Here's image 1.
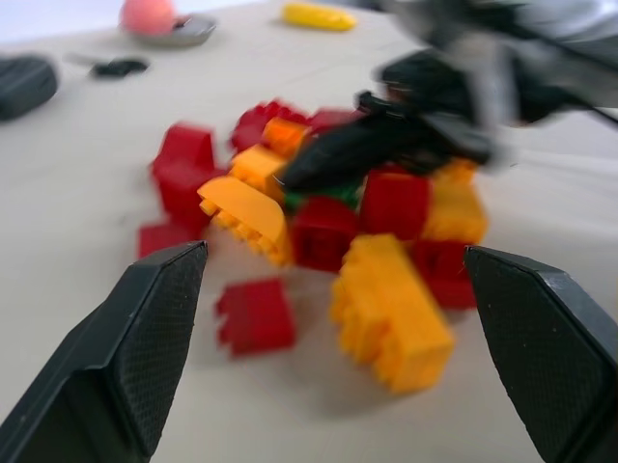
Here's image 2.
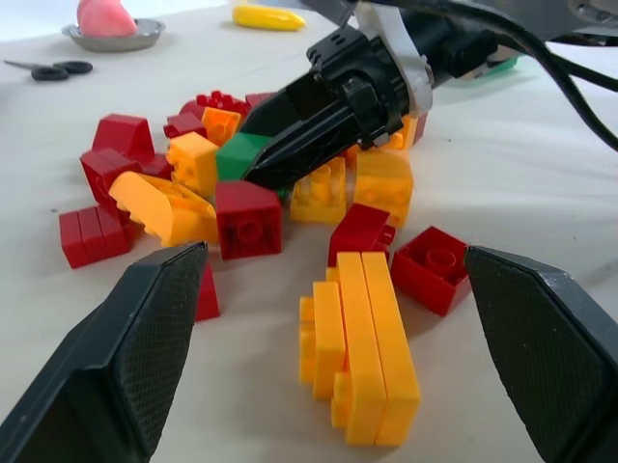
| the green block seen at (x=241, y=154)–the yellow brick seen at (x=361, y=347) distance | 14.4 cm. |
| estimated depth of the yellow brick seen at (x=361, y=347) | 12.5 cm. |
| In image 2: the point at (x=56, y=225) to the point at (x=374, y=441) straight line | 21.4 cm. |
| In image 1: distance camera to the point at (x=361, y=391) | 16.2 cm. |
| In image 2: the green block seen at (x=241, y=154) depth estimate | 22.6 cm. |
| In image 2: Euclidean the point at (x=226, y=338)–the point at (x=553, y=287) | 13.0 cm. |
